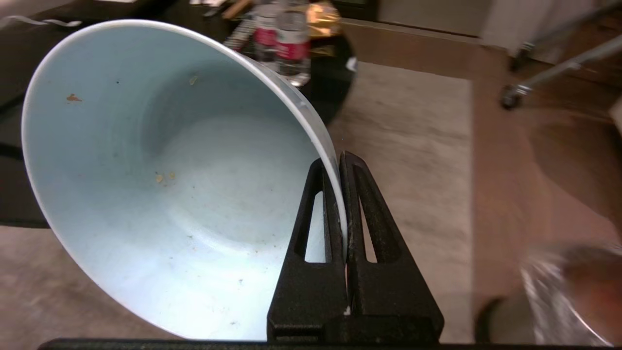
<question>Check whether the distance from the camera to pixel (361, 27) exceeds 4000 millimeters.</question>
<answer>no</answer>
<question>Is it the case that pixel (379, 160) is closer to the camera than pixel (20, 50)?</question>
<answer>no</answer>
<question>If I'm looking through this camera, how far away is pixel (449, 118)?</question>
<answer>1286 millimeters</answer>
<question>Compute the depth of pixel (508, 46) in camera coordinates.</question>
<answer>1645 millimeters</answer>
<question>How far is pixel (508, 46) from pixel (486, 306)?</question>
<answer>1466 millimeters</answer>
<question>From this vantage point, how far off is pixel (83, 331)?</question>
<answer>735 millimeters</answer>
